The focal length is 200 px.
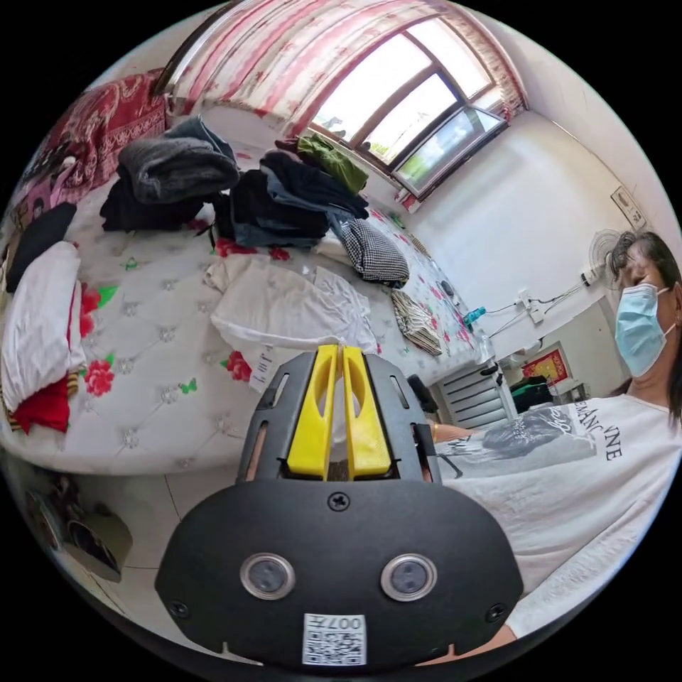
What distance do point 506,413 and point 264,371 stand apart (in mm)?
2130

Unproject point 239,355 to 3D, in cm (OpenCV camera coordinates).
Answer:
(-24.2, 2.1, 43.2)

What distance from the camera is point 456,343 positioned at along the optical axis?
4.280 ft

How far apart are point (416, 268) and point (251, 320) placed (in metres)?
1.59

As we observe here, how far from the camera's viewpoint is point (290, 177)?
0.44 m

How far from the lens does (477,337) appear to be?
5.735 feet

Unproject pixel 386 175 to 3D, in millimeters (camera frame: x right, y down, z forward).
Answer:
(488, -1903, 1722)

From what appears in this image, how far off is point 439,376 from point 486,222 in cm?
178.7

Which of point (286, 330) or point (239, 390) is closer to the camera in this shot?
point (239, 390)

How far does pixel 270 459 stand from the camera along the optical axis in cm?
6.1

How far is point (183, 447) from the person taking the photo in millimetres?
274

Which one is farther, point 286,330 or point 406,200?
point 406,200

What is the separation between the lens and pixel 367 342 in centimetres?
69.3

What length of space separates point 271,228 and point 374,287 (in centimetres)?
55.9

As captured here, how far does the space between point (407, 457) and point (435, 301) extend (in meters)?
1.62

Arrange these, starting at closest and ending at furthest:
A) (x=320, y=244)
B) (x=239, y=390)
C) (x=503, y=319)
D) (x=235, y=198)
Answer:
(x=239, y=390) → (x=235, y=198) → (x=320, y=244) → (x=503, y=319)

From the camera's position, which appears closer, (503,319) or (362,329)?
(362,329)

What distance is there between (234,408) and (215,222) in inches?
25.64

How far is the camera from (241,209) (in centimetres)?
51.1

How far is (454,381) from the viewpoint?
6.483 ft

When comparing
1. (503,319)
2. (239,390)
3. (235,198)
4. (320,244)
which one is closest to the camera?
(239,390)

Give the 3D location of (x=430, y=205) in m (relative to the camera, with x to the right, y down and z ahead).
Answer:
(1.063, -1.690, 1.916)

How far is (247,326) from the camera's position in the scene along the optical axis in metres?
0.48
